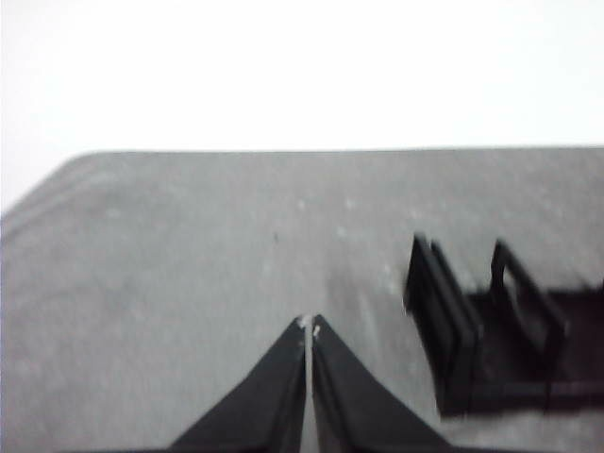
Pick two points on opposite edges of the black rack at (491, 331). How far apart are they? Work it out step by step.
Physical size ~ 12.5 cm
Edges: (503, 243), (503, 411)
Apparent size = 411 - 243 = 168 px
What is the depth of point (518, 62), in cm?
66.1
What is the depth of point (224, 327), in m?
0.372
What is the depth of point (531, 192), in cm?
58.4
